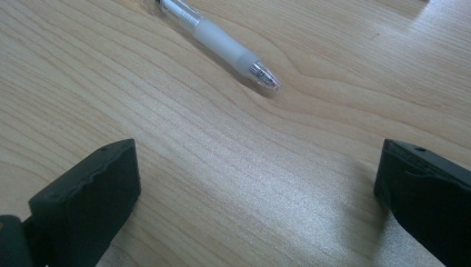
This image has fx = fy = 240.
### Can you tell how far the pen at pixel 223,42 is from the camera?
12.1 centimetres

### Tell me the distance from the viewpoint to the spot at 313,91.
11.9 centimetres

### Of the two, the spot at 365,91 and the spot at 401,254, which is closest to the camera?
the spot at 401,254

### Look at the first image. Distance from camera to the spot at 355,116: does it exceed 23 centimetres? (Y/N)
N

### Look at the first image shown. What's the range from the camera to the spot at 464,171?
6.2 centimetres

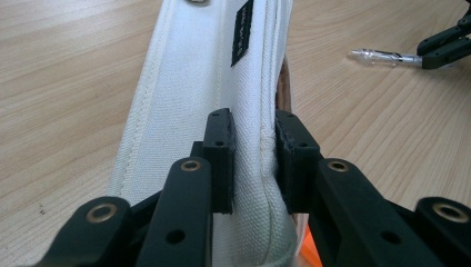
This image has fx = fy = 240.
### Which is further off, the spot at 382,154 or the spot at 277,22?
the spot at 382,154

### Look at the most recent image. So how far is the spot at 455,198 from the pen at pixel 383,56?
15.8 centimetres

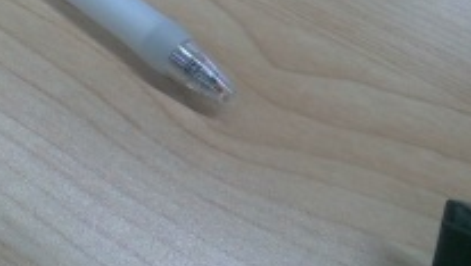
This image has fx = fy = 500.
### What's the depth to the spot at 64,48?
12.4 centimetres

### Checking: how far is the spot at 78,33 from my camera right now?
12.7 centimetres

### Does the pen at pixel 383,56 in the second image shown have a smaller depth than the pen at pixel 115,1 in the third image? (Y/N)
N

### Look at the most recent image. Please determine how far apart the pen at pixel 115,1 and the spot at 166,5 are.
1.8 centimetres

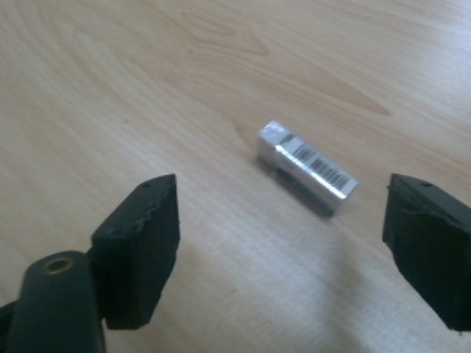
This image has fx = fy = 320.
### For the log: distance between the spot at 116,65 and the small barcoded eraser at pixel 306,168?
12.0 centimetres

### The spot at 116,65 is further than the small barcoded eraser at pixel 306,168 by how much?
5.1 centimetres

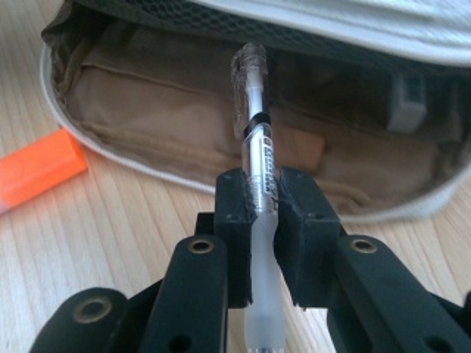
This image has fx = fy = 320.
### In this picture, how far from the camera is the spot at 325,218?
7.1 centimetres

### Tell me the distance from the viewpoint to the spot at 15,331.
13.3 centimetres

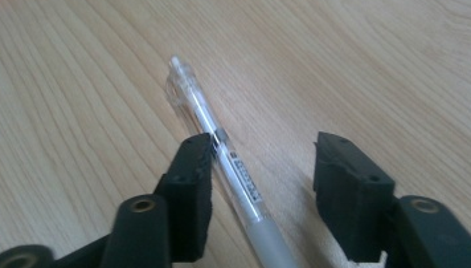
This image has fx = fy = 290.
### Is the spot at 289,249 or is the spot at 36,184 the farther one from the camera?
the spot at 36,184

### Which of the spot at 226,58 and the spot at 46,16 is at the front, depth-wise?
the spot at 226,58

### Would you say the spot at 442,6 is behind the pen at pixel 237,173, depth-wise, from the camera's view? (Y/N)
Y

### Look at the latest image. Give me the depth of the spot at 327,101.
13.9 centimetres

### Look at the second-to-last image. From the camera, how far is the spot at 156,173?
15.3 centimetres

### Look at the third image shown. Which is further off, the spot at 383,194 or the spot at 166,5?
the spot at 166,5

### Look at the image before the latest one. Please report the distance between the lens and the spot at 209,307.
5.2 centimetres

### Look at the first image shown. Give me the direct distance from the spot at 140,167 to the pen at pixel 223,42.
7.2 centimetres

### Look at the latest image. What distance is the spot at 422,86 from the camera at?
13.7 centimetres

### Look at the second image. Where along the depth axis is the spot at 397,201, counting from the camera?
19.1 centimetres

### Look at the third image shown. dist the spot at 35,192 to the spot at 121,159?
2.1 centimetres

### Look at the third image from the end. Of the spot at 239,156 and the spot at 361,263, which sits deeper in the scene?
the spot at 239,156

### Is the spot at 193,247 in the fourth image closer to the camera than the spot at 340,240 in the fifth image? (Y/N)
N

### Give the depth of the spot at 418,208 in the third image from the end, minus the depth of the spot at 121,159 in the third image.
-3.2 centimetres

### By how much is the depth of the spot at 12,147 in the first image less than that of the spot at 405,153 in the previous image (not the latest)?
3.7 centimetres

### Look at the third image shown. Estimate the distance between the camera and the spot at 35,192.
10.2 centimetres

